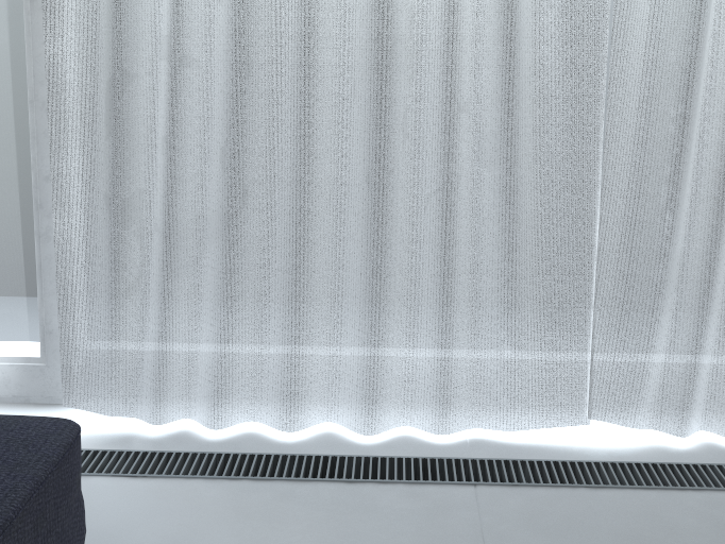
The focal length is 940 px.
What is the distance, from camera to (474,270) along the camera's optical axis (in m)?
1.96

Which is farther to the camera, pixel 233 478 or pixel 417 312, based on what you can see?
pixel 417 312

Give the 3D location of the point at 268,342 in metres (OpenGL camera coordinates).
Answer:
(-0.20, -0.15, -2.01)

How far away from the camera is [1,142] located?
207 centimetres

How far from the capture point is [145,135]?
1.91m

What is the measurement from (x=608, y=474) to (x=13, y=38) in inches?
60.7

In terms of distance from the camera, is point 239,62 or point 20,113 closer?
point 239,62

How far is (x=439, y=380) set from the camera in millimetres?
1982

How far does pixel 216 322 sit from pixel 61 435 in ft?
2.20

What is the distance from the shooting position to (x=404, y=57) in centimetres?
184

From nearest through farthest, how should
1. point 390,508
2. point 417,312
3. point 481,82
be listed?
1. point 390,508
2. point 481,82
3. point 417,312

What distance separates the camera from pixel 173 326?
6.52 ft

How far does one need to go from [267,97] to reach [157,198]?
1.02ft

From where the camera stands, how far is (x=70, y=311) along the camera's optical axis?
200cm

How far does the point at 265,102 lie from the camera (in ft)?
6.15

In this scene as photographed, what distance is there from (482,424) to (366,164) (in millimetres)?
620

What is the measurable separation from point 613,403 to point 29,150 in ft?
4.52

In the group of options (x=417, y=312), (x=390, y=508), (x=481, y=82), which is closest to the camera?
(x=390, y=508)

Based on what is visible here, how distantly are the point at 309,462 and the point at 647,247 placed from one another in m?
0.82

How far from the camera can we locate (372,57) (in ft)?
5.93

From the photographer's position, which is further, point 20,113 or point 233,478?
point 20,113

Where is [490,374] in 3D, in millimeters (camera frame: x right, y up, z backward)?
(272, -216, -2001)

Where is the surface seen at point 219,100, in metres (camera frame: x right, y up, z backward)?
(-0.29, 0.35, -1.88)
